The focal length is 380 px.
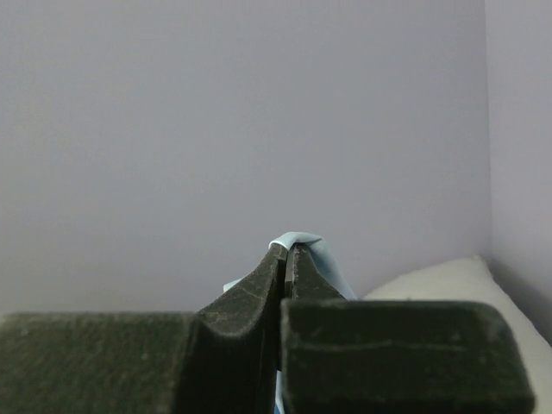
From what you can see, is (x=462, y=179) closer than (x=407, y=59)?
No

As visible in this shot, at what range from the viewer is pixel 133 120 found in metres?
0.538

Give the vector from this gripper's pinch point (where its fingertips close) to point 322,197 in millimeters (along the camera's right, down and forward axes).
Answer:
(73, -33, 480)

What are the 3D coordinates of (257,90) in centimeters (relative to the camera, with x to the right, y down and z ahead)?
(-2.6, -16.8, 54.1)

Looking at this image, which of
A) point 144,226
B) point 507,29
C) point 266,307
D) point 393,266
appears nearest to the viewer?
point 266,307

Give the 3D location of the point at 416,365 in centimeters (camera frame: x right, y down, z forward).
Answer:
(1.1, 1.3, 3.0)

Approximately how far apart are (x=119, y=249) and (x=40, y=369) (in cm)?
63.3

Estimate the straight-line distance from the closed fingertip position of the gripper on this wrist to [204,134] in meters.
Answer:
0.442

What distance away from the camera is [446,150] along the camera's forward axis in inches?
24.46

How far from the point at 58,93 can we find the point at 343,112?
39.5 cm

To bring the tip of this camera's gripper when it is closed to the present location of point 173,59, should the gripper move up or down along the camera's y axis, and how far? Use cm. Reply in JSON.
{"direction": "up", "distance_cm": 21.6}

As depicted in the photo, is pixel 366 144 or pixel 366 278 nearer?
pixel 366 144

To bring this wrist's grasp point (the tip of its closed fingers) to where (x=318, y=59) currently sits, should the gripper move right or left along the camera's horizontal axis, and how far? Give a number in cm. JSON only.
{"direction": "right", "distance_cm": 5.6}

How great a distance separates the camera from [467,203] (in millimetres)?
678

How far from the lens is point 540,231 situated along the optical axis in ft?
1.879

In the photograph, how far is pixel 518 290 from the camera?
696 mm

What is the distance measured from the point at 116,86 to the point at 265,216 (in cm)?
28.7

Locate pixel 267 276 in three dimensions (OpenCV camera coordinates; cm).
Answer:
(-0.2, 1.9, 10.3)

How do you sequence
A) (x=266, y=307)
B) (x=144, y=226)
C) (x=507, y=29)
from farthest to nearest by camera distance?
(x=144, y=226)
(x=507, y=29)
(x=266, y=307)

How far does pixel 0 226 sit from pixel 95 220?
0.129 m

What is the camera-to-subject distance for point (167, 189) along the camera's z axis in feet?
1.927

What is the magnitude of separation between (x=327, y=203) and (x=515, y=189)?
12.55 inches

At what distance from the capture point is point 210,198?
603 millimetres

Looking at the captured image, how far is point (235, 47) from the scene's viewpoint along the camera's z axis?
1.686ft

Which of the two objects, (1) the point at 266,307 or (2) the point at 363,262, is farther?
(2) the point at 363,262

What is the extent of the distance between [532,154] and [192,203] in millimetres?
526

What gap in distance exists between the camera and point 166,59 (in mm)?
511
